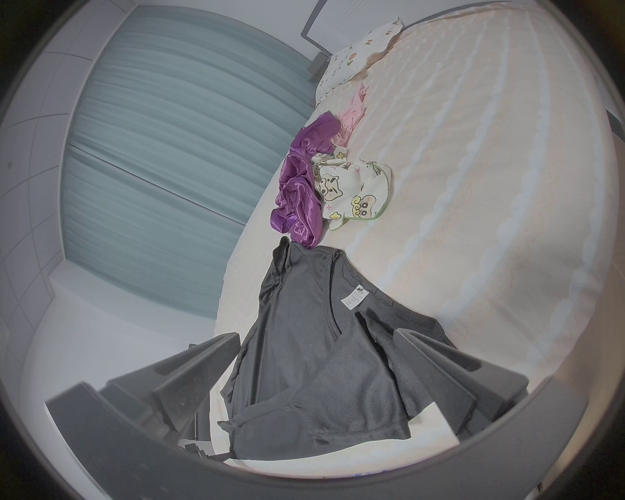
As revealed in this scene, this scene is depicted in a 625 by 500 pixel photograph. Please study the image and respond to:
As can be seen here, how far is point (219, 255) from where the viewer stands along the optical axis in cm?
177.7

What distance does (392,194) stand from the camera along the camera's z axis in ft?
0.71

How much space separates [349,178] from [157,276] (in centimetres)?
239.4

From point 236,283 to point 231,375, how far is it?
0.49m

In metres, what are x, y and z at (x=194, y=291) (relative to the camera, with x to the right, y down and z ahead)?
(-1.544, 0.551, 1.895)

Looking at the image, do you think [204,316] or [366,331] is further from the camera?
[204,316]

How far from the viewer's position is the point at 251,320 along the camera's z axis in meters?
0.46

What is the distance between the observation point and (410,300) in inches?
5.81

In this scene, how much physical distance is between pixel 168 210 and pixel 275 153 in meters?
1.22

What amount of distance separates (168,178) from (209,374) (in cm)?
187.8

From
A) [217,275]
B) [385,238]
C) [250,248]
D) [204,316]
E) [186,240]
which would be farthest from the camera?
[204,316]

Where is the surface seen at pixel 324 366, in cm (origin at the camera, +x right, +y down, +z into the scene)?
(1.5, 14.2, 18.0)

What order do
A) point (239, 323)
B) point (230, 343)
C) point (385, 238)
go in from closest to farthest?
point (230, 343), point (385, 238), point (239, 323)

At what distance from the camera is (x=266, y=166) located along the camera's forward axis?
146.7cm

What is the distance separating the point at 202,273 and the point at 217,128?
1.58 meters

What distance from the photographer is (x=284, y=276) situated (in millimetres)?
370

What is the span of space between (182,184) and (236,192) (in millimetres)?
541

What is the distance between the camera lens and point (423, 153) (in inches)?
7.39

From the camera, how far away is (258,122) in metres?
1.25

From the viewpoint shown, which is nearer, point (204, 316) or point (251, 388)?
point (251, 388)

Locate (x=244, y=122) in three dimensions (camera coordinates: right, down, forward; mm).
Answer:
(-598, -1124, 1204)

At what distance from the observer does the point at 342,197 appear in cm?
26.8

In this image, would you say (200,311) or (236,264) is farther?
(200,311)
